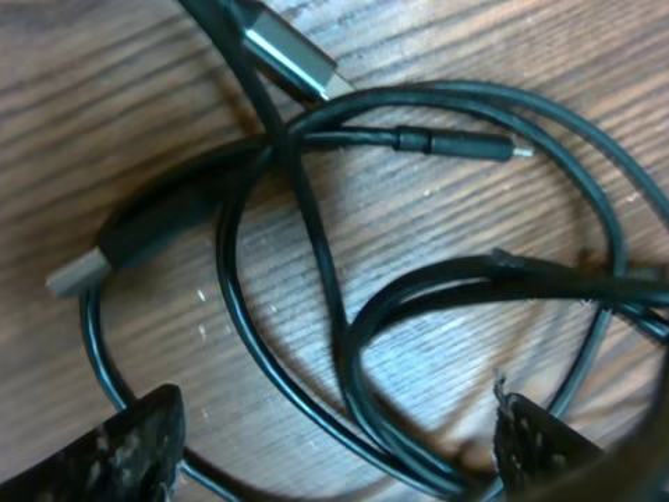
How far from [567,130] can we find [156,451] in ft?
0.419

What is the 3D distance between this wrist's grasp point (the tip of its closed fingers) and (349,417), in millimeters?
51

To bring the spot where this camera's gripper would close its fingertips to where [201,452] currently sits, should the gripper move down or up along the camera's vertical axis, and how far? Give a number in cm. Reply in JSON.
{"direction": "down", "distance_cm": 2.8}

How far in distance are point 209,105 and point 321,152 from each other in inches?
1.14

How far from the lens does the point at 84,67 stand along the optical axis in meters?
0.102

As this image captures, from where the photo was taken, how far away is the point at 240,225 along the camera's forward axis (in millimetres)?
118

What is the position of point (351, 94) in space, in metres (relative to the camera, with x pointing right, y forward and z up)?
(0.004, 0.108, 0.037)

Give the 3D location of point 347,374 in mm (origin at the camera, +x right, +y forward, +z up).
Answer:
(4, 131, -36)

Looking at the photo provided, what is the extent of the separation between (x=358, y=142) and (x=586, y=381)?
0.117 meters

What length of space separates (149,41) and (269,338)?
0.264 feet

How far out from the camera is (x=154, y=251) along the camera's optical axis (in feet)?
0.383

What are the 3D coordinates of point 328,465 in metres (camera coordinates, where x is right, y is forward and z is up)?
(-0.002, 0.148, -0.070)

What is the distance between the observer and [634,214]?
0.448ft

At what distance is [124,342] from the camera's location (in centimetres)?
12.4

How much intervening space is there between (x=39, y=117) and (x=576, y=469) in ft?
0.410

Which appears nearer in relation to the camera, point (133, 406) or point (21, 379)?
point (133, 406)

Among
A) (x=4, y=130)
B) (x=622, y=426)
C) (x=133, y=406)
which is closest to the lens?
(x=133, y=406)

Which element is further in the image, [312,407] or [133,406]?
[312,407]

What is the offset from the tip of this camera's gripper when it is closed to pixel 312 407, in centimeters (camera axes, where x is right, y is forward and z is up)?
(-0.8, 4.1, -1.3)

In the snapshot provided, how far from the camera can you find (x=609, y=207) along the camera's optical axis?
124mm

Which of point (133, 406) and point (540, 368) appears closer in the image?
point (133, 406)

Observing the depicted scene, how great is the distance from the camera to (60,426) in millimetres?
128

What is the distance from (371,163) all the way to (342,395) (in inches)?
2.79

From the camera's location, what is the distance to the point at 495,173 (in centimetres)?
12.5

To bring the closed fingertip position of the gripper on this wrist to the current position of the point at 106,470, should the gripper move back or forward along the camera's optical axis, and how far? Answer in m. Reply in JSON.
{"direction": "back", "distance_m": 0.028}

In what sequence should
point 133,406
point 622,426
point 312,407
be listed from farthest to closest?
1. point 622,426
2. point 312,407
3. point 133,406

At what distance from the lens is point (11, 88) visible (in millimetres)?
101
